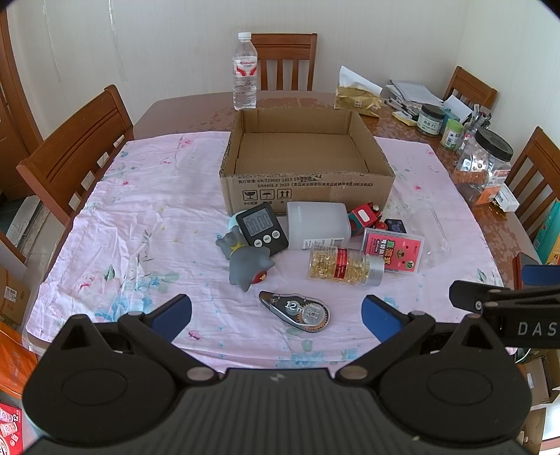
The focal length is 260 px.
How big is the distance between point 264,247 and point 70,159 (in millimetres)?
529

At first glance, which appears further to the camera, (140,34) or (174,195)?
(140,34)

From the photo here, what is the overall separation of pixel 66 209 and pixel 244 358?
496 mm

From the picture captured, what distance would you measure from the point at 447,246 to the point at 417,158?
9.89 inches

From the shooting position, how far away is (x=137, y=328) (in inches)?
3.08

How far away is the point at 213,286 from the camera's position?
1.038 feet

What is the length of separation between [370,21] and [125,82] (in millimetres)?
1423

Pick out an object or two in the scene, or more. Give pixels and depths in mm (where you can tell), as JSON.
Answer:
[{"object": "clear cup", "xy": [429, 235]}, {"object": "open cardboard box", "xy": [308, 189], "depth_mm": 355}, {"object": "white plastic container", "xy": [317, 224], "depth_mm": 331}, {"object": "red toy truck", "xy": [364, 217], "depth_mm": 328}, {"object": "correction tape", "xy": [298, 312], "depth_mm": 290}, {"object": "pill bottle", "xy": [345, 266], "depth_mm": 291}]

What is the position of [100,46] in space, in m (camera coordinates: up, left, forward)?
(1.080, 1.010, 0.923)

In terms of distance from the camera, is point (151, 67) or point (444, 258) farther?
point (151, 67)

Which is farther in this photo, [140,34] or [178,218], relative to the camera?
[140,34]

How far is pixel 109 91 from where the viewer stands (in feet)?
1.737

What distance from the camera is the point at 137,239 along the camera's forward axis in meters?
0.354

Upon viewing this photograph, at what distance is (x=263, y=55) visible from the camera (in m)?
1.096

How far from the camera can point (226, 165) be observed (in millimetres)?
362

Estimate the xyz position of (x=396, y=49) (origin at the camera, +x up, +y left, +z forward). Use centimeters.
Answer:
(105.3, -67.7, 108.9)

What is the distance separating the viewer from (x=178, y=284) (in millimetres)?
317

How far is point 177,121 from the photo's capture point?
1.997 ft
